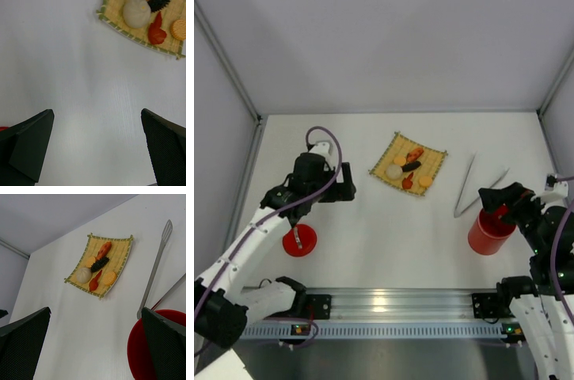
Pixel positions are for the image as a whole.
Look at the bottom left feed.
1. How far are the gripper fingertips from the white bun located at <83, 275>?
approximately 37.7 centimetres
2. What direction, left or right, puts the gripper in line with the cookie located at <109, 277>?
right
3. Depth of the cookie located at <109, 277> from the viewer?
approximately 46.2 centimetres
